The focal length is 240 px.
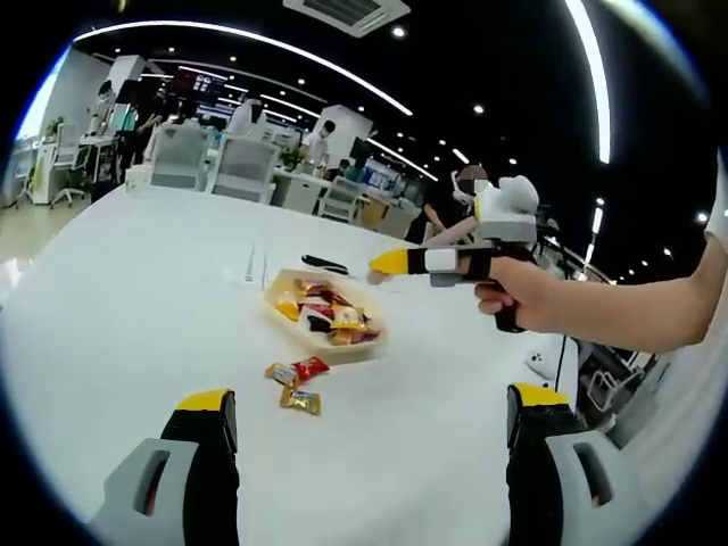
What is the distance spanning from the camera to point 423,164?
5.16 m

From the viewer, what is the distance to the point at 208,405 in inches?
2.83

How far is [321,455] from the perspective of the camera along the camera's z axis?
0.18 meters

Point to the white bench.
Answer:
[138,295]

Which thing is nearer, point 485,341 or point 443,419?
point 443,419

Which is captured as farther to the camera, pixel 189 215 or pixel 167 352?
pixel 189 215

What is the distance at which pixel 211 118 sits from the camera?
4547 mm

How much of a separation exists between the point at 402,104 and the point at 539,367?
428.1cm

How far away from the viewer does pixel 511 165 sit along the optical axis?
3.98 metres

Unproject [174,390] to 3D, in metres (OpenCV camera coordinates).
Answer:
(-0.191, 0.111, 0.161)

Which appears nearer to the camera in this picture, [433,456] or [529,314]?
[529,314]

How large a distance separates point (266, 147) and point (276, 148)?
0.07 m

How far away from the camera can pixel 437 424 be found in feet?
0.90

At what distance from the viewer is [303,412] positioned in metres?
0.22

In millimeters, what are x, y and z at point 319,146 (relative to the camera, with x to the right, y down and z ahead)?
(-788, -2139, 3420)

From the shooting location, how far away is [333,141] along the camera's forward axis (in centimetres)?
478.1

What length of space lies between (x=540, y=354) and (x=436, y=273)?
1.928 ft

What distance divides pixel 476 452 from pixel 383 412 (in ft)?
0.49
